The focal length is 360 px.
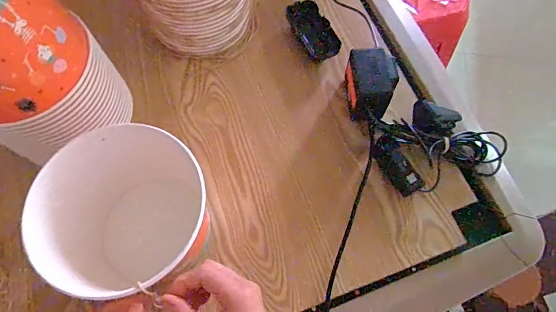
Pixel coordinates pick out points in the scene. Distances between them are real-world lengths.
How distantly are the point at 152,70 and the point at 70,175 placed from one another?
235 millimetres

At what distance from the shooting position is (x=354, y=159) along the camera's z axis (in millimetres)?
487

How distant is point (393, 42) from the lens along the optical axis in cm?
57.8

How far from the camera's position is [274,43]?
0.565 metres

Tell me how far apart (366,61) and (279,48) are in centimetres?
14.7

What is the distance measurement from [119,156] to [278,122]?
0.224 metres

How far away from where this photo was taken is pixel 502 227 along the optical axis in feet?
1.497

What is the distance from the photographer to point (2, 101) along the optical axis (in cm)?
34.8

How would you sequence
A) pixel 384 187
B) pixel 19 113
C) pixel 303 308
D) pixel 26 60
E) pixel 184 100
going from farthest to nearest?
pixel 184 100 > pixel 384 187 > pixel 303 308 > pixel 19 113 > pixel 26 60

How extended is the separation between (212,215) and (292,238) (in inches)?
4.18

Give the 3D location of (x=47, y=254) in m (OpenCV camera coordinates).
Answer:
(-0.204, 0.087, 0.326)

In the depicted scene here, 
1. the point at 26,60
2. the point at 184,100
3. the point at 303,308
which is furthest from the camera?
the point at 184,100

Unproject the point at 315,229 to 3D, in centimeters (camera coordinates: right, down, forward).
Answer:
(4.7, 9.3, 45.8)

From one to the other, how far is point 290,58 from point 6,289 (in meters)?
0.472

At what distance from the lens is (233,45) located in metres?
0.560

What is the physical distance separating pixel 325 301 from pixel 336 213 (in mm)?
104

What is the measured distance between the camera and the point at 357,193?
45.7 centimetres

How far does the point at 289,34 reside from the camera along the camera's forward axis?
56.6 centimetres

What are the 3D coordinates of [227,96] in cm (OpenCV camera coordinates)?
(-7.4, -8.8, 53.3)

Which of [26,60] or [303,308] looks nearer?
[26,60]

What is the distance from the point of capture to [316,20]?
558 millimetres

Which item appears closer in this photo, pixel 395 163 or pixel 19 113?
pixel 19 113

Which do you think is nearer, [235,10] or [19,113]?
[19,113]
